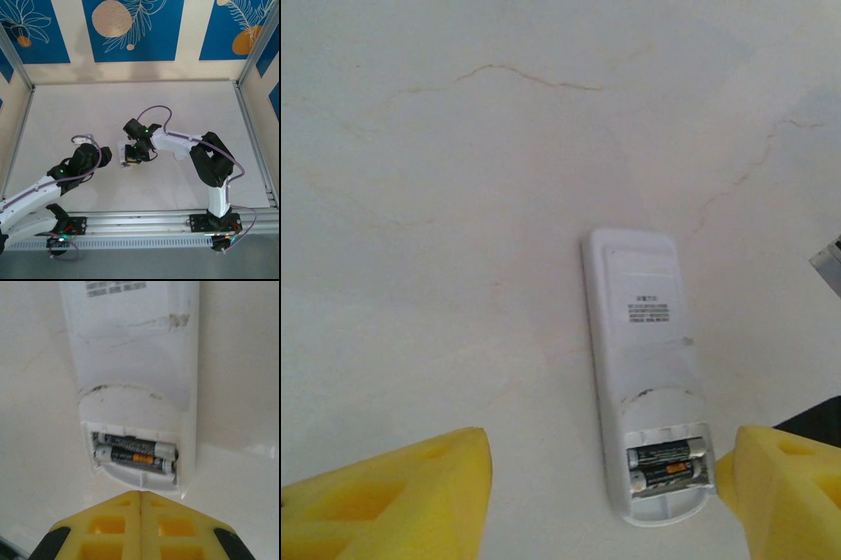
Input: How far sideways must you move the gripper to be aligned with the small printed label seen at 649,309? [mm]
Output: 21 millimeters right
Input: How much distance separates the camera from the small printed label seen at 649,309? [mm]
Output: around 239 millimeters
